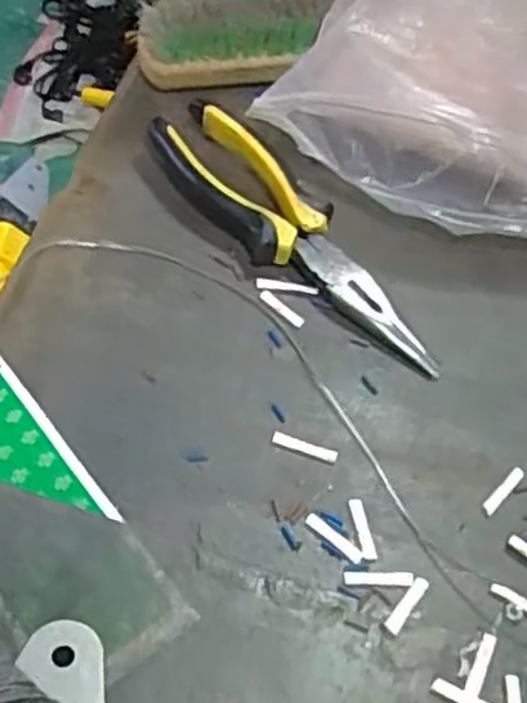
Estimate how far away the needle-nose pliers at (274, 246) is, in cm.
42.3
